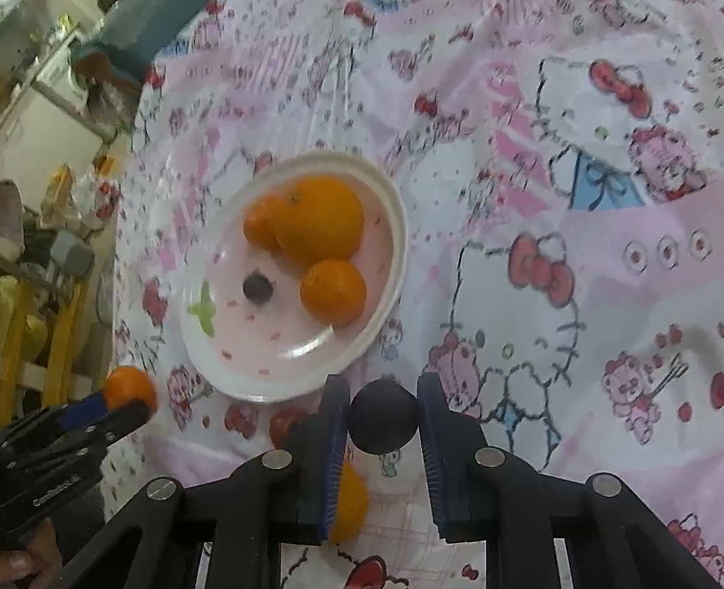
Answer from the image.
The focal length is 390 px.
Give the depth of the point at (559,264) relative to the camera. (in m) ~0.194 m
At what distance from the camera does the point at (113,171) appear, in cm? ~186.6 cm
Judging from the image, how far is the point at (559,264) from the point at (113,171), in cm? ~241.0 cm
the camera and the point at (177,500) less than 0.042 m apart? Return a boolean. false
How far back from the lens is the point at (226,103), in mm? ~393 mm
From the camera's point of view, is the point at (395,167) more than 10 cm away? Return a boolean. true
